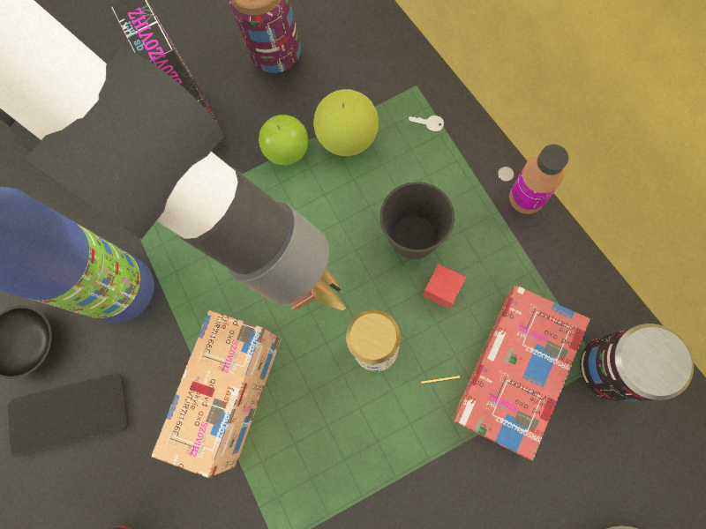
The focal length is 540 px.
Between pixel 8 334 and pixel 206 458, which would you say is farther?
pixel 8 334

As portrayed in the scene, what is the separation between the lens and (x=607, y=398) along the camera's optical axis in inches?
23.86

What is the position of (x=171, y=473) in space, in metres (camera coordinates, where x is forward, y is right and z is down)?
(0.633, -0.213, 0.246)

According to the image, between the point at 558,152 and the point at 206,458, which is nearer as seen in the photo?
the point at 206,458

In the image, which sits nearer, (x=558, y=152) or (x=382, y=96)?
(x=558, y=152)

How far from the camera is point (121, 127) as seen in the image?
33.0 centimetres

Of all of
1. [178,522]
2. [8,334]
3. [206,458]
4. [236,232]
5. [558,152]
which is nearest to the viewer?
[236,232]

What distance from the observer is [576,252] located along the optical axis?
0.67 metres

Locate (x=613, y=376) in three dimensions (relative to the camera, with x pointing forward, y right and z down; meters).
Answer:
(0.541, 0.261, 0.113)

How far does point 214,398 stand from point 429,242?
1.036ft

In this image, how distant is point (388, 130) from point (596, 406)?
427 millimetres

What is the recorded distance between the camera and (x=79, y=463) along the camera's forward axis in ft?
2.11

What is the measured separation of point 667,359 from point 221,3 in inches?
29.12

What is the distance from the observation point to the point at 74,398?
2.145 ft

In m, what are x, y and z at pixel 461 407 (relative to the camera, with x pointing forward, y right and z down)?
(0.596, 0.119, 0.158)

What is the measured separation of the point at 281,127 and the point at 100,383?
0.38 metres

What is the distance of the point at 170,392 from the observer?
0.66 meters

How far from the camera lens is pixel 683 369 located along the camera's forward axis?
0.52m

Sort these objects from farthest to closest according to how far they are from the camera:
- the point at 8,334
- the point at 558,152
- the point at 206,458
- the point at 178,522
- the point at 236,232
the point at 8,334
the point at 178,522
the point at 558,152
the point at 206,458
the point at 236,232

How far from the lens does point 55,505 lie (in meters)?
0.63

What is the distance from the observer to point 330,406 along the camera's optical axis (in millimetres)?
639

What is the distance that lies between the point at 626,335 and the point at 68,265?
0.54 m

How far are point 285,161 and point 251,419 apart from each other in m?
0.32
